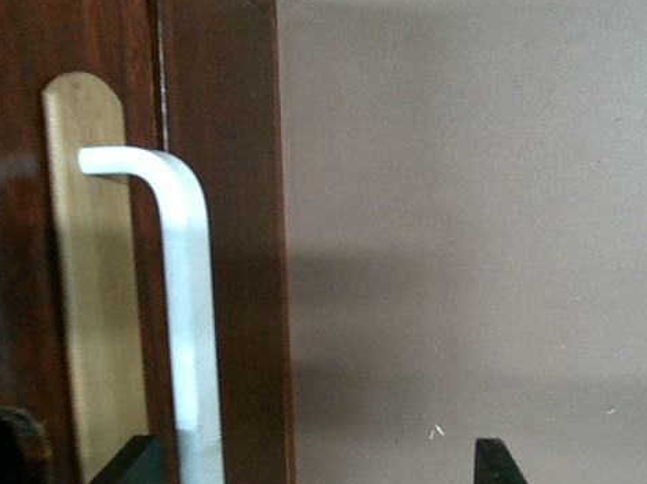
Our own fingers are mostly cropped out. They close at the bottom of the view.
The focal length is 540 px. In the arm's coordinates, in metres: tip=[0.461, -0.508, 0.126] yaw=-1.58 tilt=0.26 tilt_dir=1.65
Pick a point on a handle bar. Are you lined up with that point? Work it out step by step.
Handle bar: at (194, 384)
Going straight down, the gripper lands at: (396, 350)
Error right in the image: about -0.028 m
Error up in the image: about 0.032 m (measured in the arm's xy plane; from this camera angle, the point appears below the landing spot)
Image right, in the arm's axes = (cos(yaw), sin(yaw)) = (cos(-1.58), sin(-1.58)) = (-0.009, -1.000)
Image up, in the arm's axes = (-sin(yaw), cos(yaw)) = (1.000, -0.009)
Move = error right * image right + error up * image up = -0.028 * (-0.009, -1.000) + 0.032 * (1.000, -0.009) = (0.032, 0.028) m
Target = tip + move = (0.461, -0.508) + (0.032, 0.028) = (0.493, -0.480) m
Distance to move = sqrt(0.032^2 + 0.028^2) = 0.043 m
Lined up (within 0.02 m)? 0.043 >= 0.02, so no
